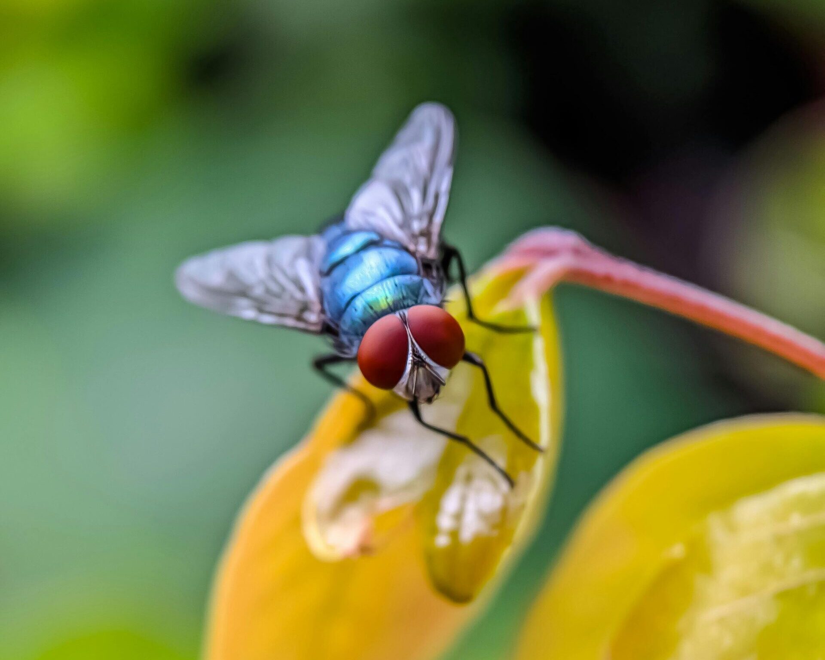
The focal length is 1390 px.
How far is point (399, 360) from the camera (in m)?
0.04
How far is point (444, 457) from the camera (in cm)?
4.2
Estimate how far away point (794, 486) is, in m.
0.04
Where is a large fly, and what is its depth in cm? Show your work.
Pixel: (367, 278)
Edges: (185, 261), (529, 328)
Size in the image = √((529 − 185)² + (328 − 261)²) = 350 px
Physical size ≈ 1.3 cm
Distance = focal length × physical size ÷ size in the image = 1390 × 1.3 ÷ 350 = 5.2 cm
